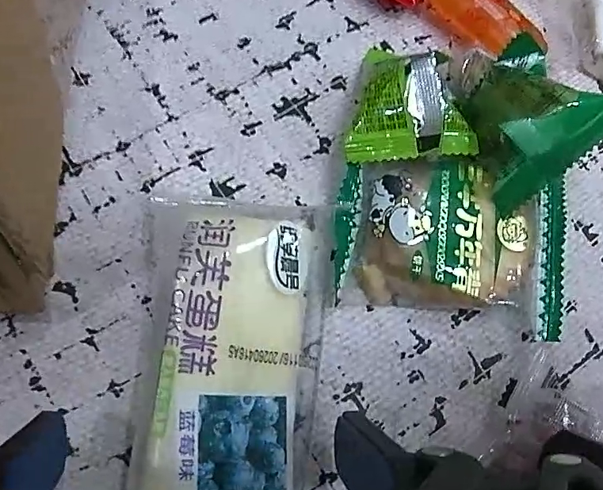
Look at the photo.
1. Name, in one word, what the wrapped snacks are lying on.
Cloth
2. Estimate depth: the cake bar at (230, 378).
14.7 centimetres
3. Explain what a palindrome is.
A palindrome is a word or phrase that reads the same forwards and backwards.
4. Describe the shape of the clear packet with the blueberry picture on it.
It is a long, flat rectangle.
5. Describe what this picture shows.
Several wrapped snacks, including a blueberry cake and small green packets, lie on a white cloth with black marks, with dark gripper parts at the bottom edge.
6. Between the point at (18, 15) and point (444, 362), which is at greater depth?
Point (444, 362)
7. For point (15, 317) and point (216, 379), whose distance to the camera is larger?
Point (15, 317)
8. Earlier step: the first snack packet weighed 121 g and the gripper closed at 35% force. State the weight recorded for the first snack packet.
121 g
